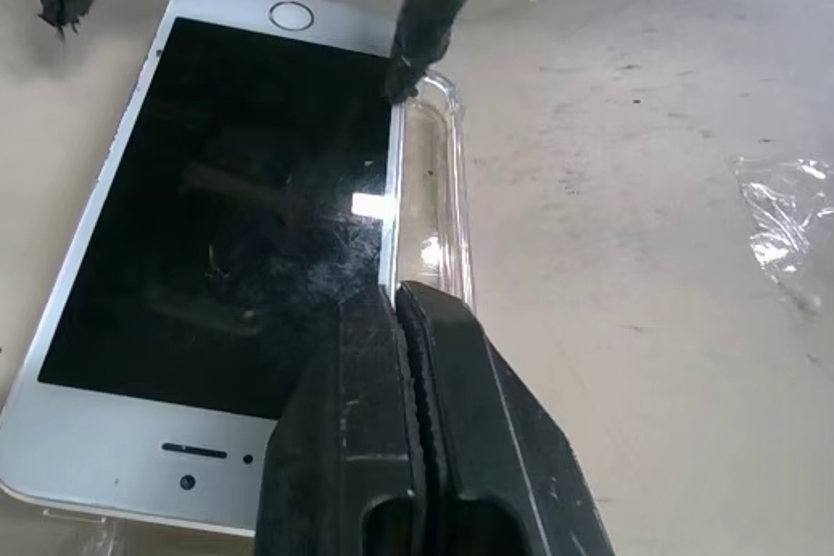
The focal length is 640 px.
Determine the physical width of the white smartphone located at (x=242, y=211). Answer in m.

0.048 m

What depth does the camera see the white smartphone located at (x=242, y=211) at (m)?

0.123 m

